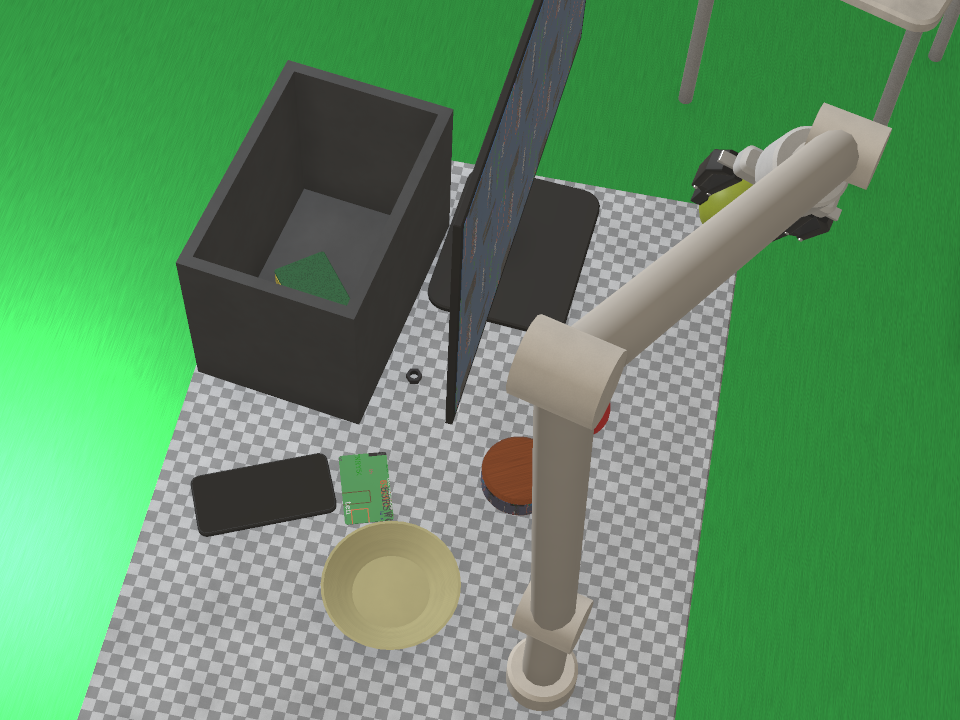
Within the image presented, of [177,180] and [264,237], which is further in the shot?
[177,180]

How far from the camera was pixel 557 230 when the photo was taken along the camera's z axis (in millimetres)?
2043

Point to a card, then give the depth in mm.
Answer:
(365,488), 1858 mm

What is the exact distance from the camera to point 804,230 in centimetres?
162.8

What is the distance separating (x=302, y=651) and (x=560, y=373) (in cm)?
79.8

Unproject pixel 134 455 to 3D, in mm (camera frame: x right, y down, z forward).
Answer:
(-594, 164, 2868)

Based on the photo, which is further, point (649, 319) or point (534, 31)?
point (534, 31)

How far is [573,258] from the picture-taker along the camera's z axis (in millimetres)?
2022

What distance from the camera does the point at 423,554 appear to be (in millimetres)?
1808

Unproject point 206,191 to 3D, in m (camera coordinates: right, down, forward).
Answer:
(-0.519, -0.320, 3.169)

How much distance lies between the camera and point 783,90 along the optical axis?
3355 millimetres

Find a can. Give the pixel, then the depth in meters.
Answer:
(509, 475), 1.835 meters

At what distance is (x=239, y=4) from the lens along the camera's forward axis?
11.227ft

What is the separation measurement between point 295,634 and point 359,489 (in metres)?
0.183

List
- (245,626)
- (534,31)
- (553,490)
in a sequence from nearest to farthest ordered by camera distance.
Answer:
1. (553,490)
2. (534,31)
3. (245,626)

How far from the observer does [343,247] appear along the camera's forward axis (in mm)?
2026

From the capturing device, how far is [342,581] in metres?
1.789

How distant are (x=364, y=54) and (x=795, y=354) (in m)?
1.062

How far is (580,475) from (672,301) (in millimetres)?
151
